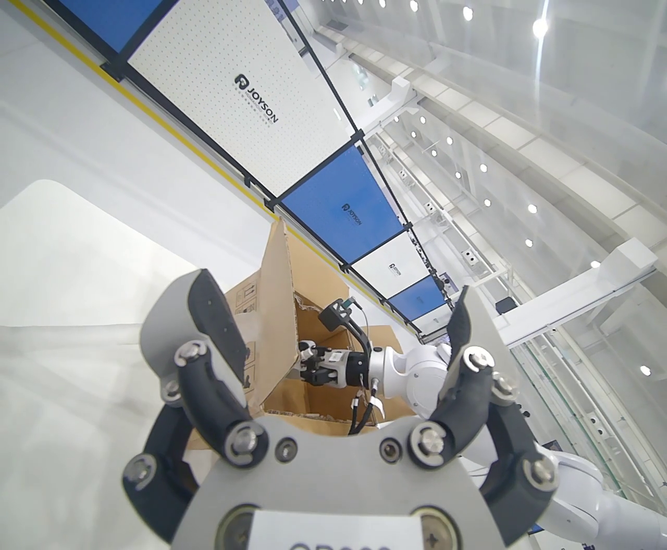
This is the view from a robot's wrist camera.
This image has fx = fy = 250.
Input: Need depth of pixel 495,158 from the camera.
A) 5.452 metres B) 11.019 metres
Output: A
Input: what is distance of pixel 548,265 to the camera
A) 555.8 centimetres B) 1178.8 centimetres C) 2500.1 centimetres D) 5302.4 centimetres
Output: A
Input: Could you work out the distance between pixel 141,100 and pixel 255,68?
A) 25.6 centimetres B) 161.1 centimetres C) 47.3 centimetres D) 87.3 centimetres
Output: D
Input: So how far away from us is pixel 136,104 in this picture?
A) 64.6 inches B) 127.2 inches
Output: A
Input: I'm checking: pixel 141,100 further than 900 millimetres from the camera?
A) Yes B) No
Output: A
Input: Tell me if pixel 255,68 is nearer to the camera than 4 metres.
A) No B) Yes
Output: B
